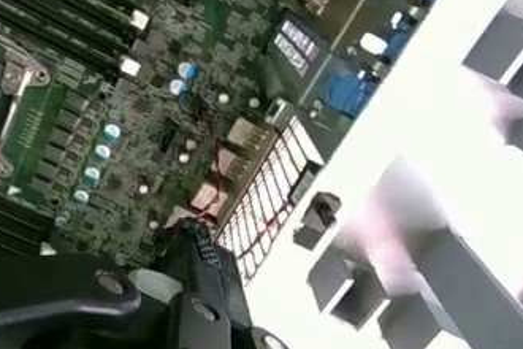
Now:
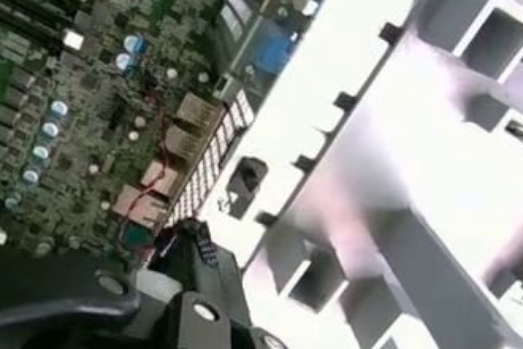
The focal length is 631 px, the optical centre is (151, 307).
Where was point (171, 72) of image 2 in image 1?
[223, 97]
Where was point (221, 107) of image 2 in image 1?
[272, 132]
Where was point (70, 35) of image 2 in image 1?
[127, 62]
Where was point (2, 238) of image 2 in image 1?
[52, 256]
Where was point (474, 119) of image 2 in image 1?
[516, 143]
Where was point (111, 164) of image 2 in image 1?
[160, 184]
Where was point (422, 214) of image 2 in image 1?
[461, 235]
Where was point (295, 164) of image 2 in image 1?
hidden
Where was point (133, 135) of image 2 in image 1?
[184, 157]
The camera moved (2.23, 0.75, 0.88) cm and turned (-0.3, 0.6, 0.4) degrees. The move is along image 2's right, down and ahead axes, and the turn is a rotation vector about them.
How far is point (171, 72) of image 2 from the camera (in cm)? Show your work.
Match in image 1: (223, 97)
Lens distortion: small
Without the rotation = (223, 97) rotated by (0.3, -0.6, -0.4) degrees = (215, 93)
Disparity in x = 215 − 171 = 44 px
Pixels from centre = 215 − 151 = 64 px
Depth = (focal length × move right − pixels from centre × move ahead) ÷ disparity = (631 × 2.23 − 64 × 0.88) ÷ 44 = (1407.13 − 56.32) ÷ 44 = 1350.81 ÷ 44 = 30.7 cm
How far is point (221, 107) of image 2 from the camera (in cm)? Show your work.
Match in image 1: (272, 132)
Lens distortion: small
Without the rotation = (272, 132) rotated by (0.3, -0.6, -0.4) degrees = (264, 128)
Disparity in x = 264 − 221 = 43 px
Pixels from centre = 264 − 151 = 113 px
Depth = (focal length × move right − pixels from centre × move ahead) ÷ disparity = (631 × 2.23 − 113 × 0.88) ÷ 43 = (1407.13 − 99.44) ÷ 43 = 1307.69 ÷ 43 = 30.4 cm
